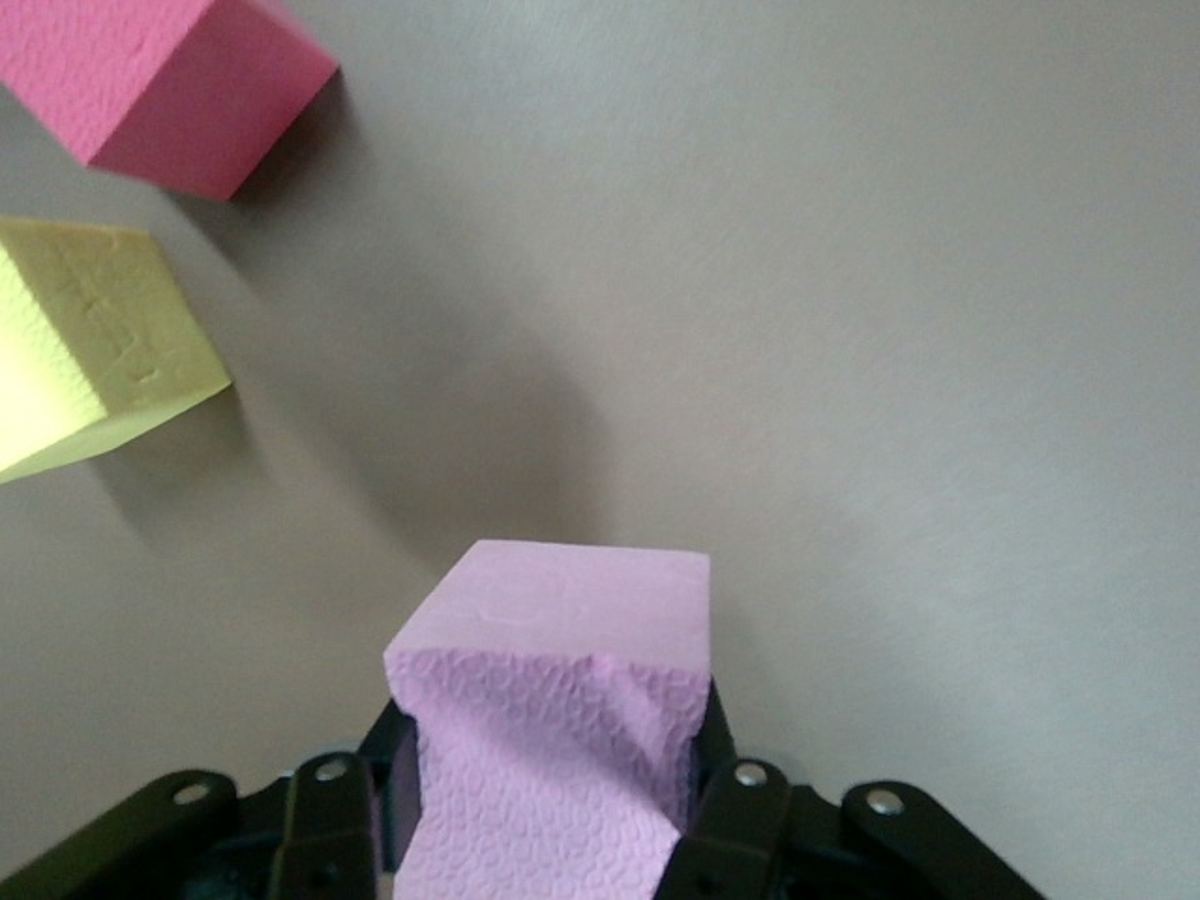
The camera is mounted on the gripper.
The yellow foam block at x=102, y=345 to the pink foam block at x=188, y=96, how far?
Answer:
roughly 7.4 cm
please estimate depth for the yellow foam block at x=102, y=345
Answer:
roughly 20.7 cm
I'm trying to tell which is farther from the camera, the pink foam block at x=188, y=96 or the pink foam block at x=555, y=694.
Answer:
the pink foam block at x=188, y=96
